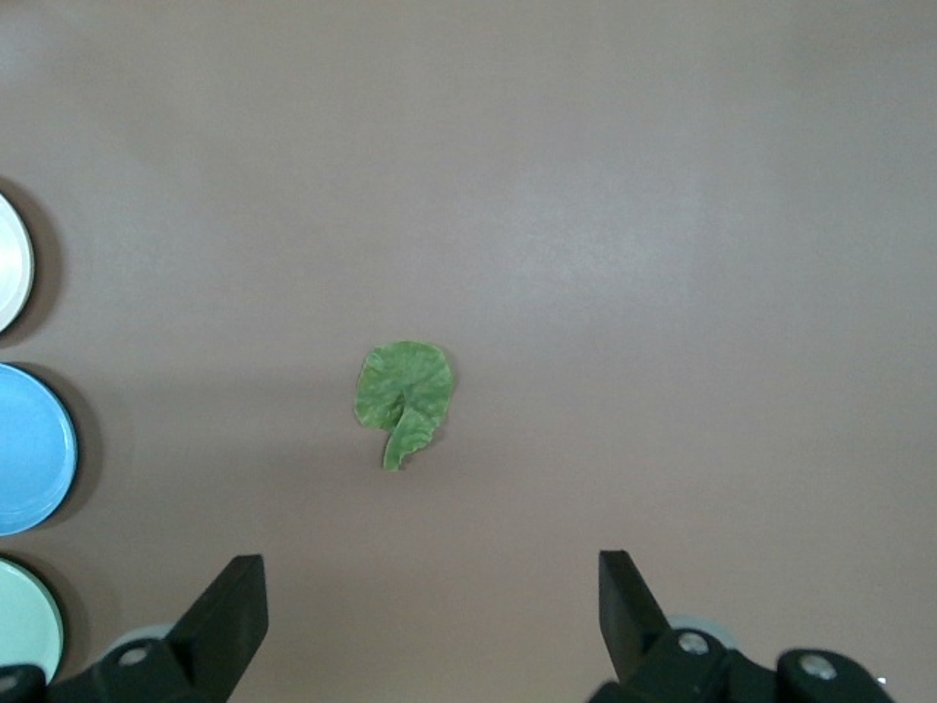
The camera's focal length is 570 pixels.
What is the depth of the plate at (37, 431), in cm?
64.6
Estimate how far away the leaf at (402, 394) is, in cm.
64.0
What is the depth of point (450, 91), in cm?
60.0
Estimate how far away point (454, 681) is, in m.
0.660
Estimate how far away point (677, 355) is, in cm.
61.9
